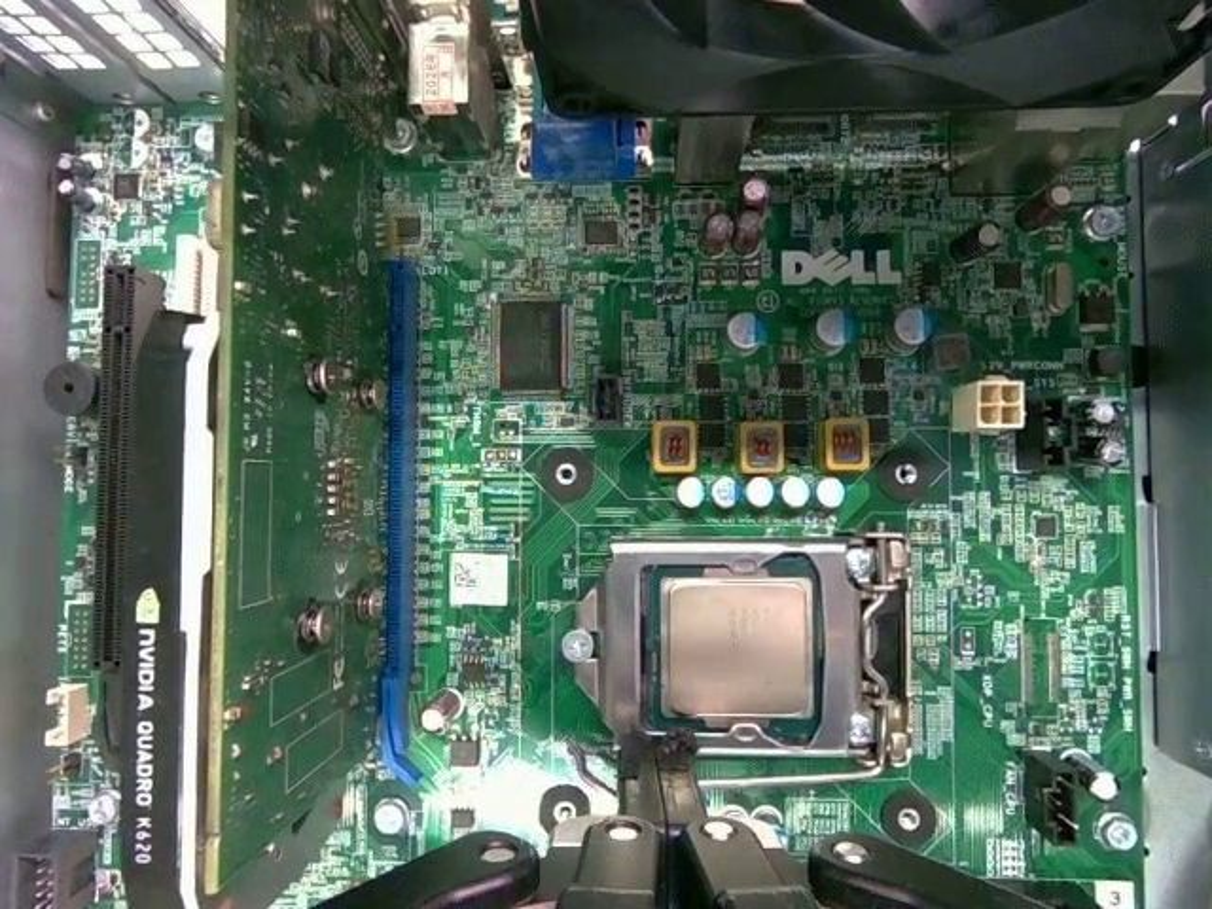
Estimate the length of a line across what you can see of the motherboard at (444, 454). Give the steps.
Actual span ≈ 23.6 cm
Endpoints: (65, 454), (1131, 454)
Span in pixels = 1131 − 65 = 1066 px
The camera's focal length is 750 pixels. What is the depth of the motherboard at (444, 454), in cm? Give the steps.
Distance from the camera = focal length × actual span / span in pixels = 750 × 23.6 / 1066 = 16.6 cm
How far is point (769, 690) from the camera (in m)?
0.160
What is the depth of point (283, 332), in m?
0.114
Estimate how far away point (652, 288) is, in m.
0.170
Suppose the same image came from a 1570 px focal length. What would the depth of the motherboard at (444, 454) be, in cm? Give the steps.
Distance from the camera = focal length × actual span / span in pixels = 1570 × 23.6 / 1066 = 34.8 cm
